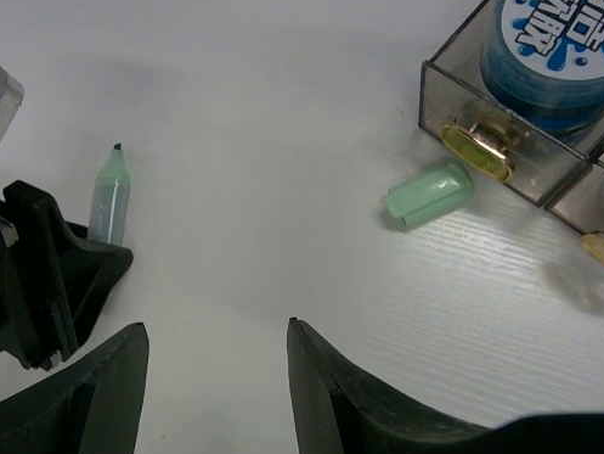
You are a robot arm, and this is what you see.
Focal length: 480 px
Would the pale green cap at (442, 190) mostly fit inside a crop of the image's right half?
Yes.
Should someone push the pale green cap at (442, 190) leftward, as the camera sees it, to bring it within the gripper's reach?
Yes.
